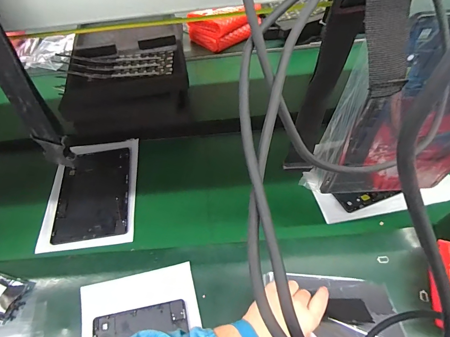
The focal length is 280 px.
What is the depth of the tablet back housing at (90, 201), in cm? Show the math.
Edge pixels: (90, 153), (90, 239)
Actual span: about 19.4 cm
Apparent span = 239 - 153 = 86 px
Depth = focal length * actual span / apparent span = 280 * 19.4 / 86 = 63.2 cm
